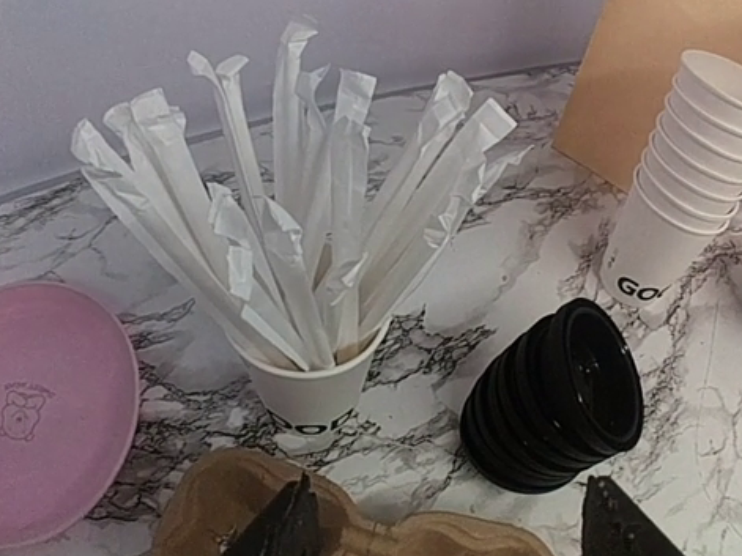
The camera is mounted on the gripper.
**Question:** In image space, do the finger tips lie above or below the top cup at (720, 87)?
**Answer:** Below

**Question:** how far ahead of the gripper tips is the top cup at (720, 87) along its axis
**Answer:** 25.3cm

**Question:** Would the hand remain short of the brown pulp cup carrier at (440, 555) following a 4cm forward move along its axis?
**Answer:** Yep

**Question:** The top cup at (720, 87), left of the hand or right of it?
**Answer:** Right

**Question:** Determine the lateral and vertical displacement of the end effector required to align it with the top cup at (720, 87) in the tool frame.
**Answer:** 17.6cm right; 4.5cm up

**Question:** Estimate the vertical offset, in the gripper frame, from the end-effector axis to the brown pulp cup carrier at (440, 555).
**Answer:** 18.7cm down

